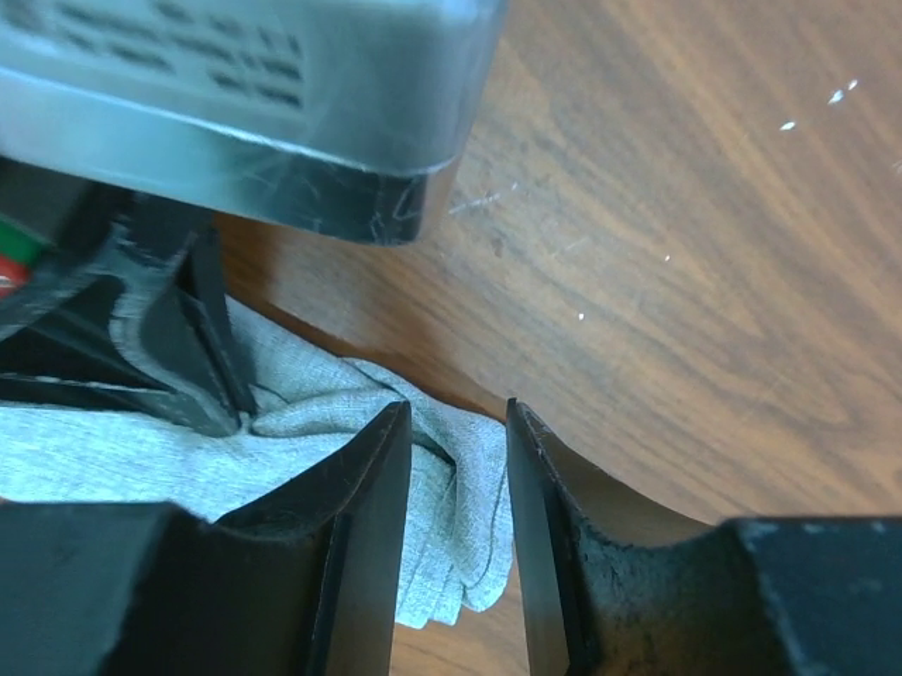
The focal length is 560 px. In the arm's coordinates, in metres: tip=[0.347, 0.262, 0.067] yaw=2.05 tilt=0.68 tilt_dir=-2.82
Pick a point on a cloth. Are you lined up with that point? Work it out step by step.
Cloth: at (317, 397)
Going straight down, the gripper lands at: (440, 366)
Gap right in the picture ~ -0.043 m
Gap up in the picture ~ -0.006 m
Picture right, in the arm's axes = (cos(yaw), sin(yaw)) = (cos(2.05), sin(2.05)) = (-0.461, 0.887)
Picture up, in the arm's axes = (-sin(yaw), cos(yaw)) = (-0.887, -0.461)
Move = gap right * picture right + gap up * picture up = -0.043 * (-0.461, 0.887) + (-0.006) * (-0.887, -0.461) = (0.025, -0.035) m
New position = tip + move = (0.347, 0.262) + (0.025, -0.035) = (0.372, 0.227) m
Distance to move = sqrt(0.025**2 + (-0.035)**2) = 0.043 m
Lined up (within 0.02 m)? 0.043 >= 0.02, so no
